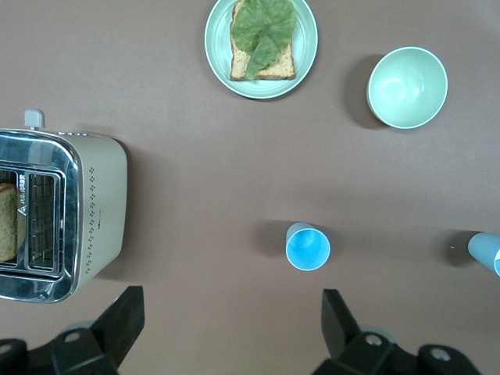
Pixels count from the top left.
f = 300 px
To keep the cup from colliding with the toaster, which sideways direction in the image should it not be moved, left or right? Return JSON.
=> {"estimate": "left"}
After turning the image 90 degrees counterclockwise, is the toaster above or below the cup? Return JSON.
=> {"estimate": "below"}
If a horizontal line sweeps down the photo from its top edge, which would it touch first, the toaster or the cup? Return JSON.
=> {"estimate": "the toaster"}
